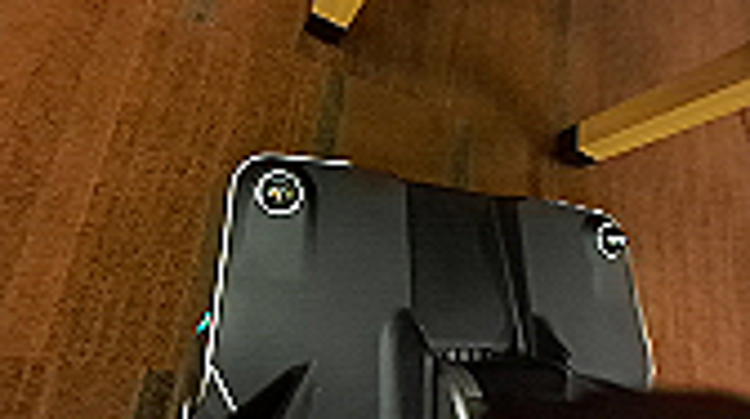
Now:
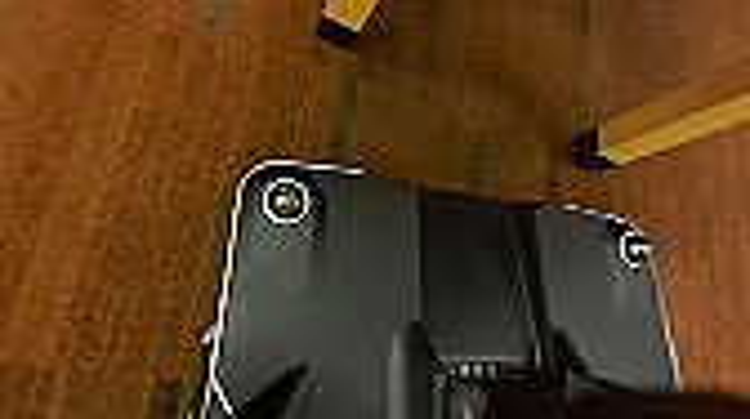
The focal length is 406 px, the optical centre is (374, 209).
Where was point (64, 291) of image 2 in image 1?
[54, 284]
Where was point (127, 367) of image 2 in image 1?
[118, 359]
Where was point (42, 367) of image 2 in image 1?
[32, 359]
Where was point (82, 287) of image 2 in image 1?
[72, 280]
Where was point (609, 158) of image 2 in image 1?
[587, 153]
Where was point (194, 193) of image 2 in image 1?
[184, 188]
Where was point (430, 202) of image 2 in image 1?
[417, 195]
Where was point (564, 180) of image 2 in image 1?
[546, 176]
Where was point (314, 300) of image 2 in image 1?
[307, 289]
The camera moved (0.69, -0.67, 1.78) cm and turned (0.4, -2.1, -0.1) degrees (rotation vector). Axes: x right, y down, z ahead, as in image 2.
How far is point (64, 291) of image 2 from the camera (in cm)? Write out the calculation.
In image 1: (54, 284)
Lens distortion: small
Without the rotation = (54, 284) rotated by (-0.4, 2.1, 0.1) degrees = (77, 284)
Shift in x = 77 - 64 = 13 px
Pixels from centre = 77 - 374 = -297 px
Depth = (focal length * move right - pixels from centre * move ahead) / shift = (406 * 0.69 - (-297) * 1.78) / 13 = (280.14 - (-528.66)) / 13 = 808.8 / 13 = 62.2 cm
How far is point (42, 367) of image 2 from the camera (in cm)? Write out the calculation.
In image 1: (32, 359)
Lens distortion: small
Without the rotation = (32, 359) rotated by (-0.4, 2.1, 0.1) degrees = (56, 357)
Shift in x = 56 - 42 = 14 px
Pixels from centre = 56 - 374 = -318 px
Depth = (focal length * move right - pixels from centre * move ahead) / shift = (406 * 0.69 - (-318) * 1.78) / 14 = (280.14 - (-566.04)) / 14 = 846.18 / 14 = 60.4 cm
